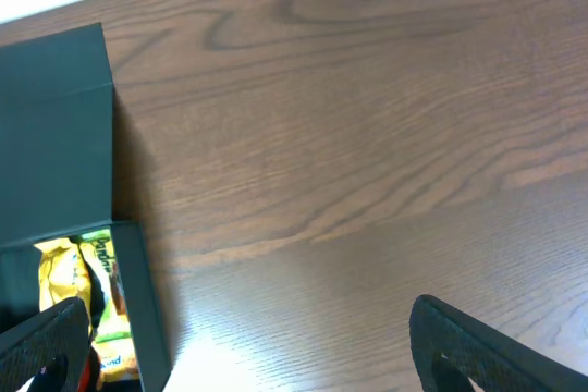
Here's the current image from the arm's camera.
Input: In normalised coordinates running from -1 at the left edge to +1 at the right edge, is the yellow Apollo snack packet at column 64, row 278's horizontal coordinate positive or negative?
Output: Negative
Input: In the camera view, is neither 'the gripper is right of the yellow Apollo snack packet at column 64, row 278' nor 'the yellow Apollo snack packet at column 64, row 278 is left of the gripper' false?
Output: Yes
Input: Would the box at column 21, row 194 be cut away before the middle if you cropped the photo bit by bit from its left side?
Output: Yes
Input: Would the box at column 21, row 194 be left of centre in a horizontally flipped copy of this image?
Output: No
